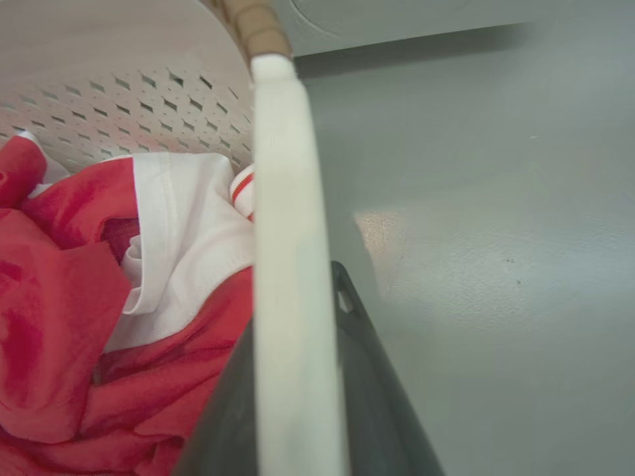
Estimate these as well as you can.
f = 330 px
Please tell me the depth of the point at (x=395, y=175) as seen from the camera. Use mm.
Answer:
200 millimetres.
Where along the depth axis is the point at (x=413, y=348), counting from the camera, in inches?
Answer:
7.0 inches.
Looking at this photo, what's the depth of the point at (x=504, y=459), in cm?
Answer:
15.4 centimetres.
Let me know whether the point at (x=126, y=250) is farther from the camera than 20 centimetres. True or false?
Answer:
False.
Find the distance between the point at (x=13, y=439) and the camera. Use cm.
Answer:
13.9 centimetres.
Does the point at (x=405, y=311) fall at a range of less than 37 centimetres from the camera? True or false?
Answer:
True.
